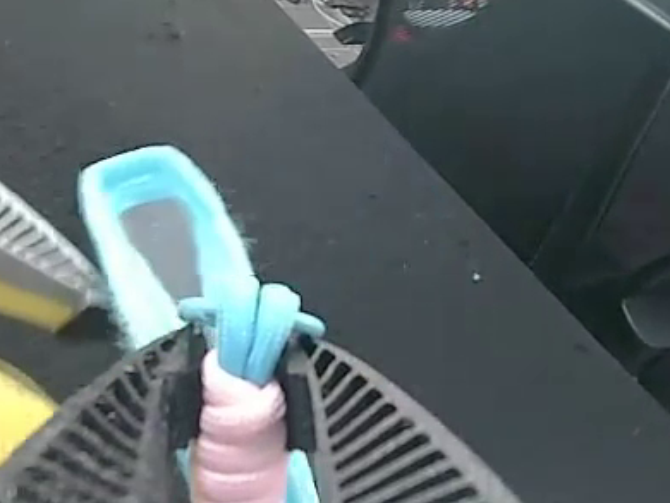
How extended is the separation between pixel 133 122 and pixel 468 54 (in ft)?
1.205

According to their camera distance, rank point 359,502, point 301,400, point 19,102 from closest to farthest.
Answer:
point 359,502 < point 301,400 < point 19,102

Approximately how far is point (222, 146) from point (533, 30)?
12.20 inches

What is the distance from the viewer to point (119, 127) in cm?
49.0

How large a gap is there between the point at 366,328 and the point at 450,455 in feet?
1.165

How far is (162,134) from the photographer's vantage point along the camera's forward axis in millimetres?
502

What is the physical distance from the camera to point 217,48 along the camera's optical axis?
0.595 m

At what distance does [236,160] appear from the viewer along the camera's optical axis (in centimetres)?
51.1

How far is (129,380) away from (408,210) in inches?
17.32

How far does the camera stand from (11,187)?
0.424 meters

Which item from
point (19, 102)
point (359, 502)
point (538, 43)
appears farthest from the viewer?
point (538, 43)

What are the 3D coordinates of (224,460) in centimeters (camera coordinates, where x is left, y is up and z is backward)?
(1.7, -3.3, -12.2)

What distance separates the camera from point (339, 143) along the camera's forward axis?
56.8 cm

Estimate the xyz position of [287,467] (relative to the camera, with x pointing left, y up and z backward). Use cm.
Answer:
(0.8, -3.6, -13.3)

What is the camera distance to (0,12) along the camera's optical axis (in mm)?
529

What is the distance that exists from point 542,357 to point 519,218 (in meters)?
0.292

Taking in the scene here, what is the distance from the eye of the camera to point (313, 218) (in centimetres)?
49.9

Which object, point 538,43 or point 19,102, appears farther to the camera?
point 538,43

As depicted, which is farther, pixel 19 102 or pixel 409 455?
pixel 19 102

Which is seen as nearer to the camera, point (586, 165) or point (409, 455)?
point (409, 455)

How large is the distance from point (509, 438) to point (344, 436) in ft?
1.159

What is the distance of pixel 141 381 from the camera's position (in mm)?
113

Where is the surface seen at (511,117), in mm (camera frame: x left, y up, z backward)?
(-162, 124, -722)
